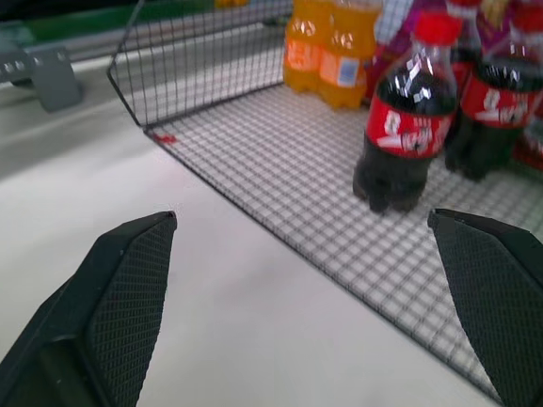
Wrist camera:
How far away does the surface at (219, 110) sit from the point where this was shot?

I'd say 448 millimeters.

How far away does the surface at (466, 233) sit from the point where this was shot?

I'd say 82 millimeters.

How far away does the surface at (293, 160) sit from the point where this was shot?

I'd say 379 millimeters.

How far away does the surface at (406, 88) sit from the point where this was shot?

I'd say 261 millimeters.

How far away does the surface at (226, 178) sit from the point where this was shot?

I'd say 347 millimeters.

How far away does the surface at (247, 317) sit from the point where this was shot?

I'd say 237 millimeters.

